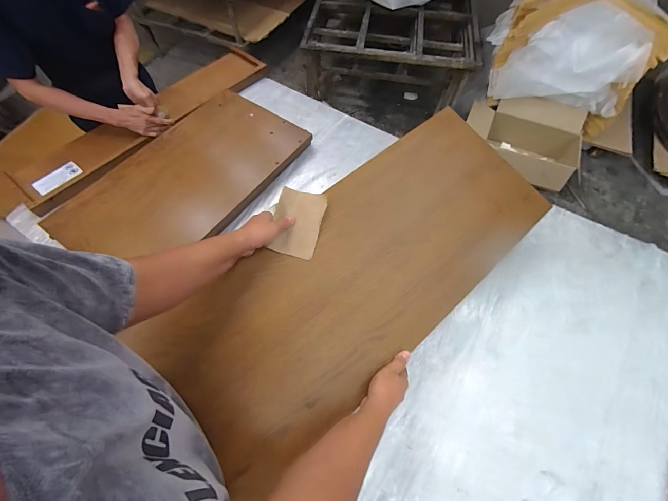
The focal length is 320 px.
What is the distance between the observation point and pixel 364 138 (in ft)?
3.721

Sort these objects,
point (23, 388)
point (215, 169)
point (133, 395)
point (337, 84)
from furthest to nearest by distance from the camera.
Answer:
point (337, 84) → point (215, 169) → point (133, 395) → point (23, 388)

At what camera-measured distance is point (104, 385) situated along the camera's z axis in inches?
10.65

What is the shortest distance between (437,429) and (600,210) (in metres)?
1.930

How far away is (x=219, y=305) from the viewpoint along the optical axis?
62.4 centimetres

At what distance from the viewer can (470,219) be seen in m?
0.761

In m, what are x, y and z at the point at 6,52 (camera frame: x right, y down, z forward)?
(-1.058, -0.641, 1.021)

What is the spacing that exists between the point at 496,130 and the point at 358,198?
1.822m

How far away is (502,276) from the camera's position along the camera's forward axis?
33.90 inches

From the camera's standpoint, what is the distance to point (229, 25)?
2260 mm

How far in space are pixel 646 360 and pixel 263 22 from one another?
2.771 meters

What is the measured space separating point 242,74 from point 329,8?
1079 millimetres

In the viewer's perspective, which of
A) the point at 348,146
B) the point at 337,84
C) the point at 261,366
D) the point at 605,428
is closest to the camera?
the point at 261,366

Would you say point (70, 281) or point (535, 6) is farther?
point (535, 6)

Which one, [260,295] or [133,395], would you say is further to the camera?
[260,295]

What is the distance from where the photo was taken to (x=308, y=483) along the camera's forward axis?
0.402 meters

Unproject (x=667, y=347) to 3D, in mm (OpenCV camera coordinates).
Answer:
(806, 235, 763)

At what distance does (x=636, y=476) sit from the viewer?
627mm

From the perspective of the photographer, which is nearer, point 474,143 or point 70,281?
point 70,281

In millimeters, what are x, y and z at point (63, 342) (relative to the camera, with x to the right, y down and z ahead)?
(-229, 78, 268)

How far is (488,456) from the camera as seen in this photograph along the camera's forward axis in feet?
2.150

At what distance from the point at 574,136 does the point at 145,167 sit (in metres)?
2.289

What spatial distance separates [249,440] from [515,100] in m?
2.253
